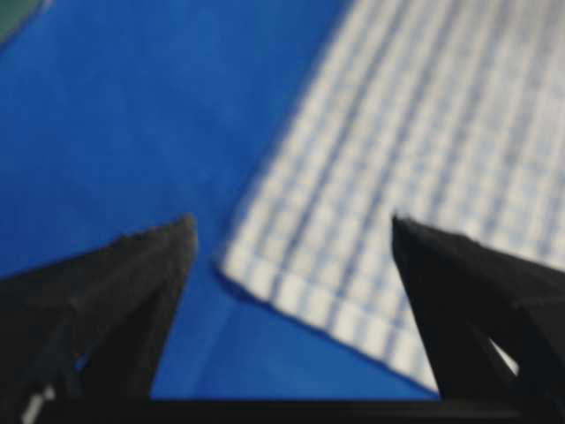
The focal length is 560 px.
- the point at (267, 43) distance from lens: 32 cm.
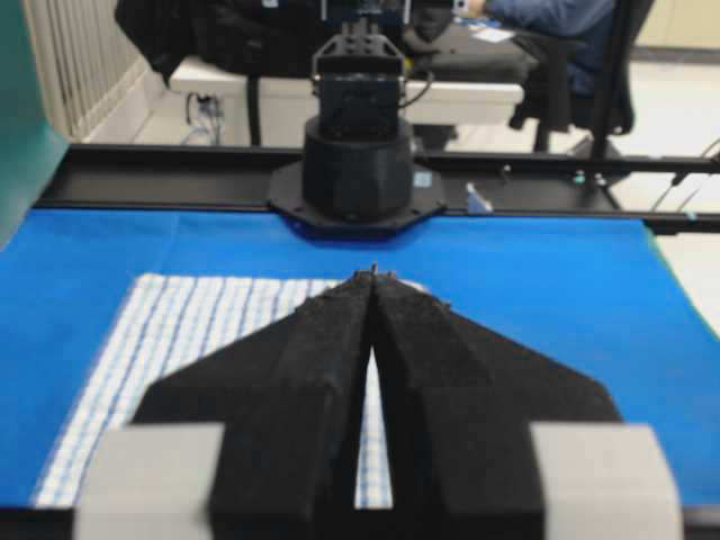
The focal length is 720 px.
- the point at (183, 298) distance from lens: 70 cm.
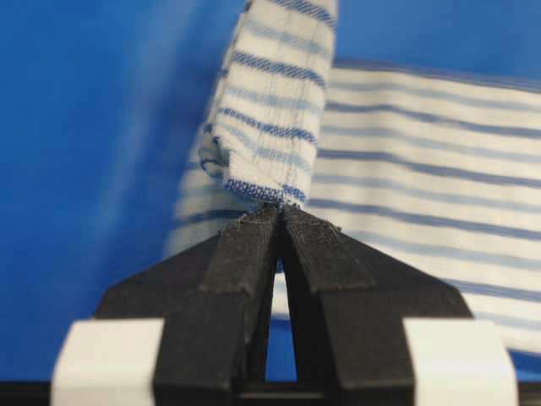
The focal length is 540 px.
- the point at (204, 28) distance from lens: 31 cm.
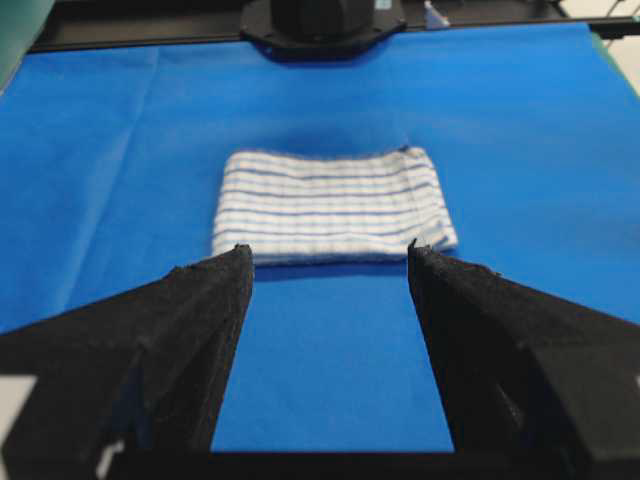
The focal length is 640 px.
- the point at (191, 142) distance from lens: 64 cm.
